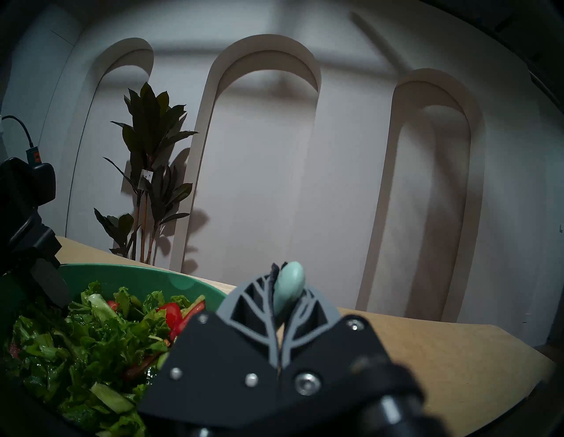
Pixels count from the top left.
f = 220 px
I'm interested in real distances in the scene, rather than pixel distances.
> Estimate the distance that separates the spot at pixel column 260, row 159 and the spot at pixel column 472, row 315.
1.94 meters
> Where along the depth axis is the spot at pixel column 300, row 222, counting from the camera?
1.39 meters
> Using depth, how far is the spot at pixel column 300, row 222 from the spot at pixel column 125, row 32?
2.29 meters
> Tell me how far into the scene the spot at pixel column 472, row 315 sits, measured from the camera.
1.29 meters
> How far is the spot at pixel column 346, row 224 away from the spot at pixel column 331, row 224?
0.10 meters
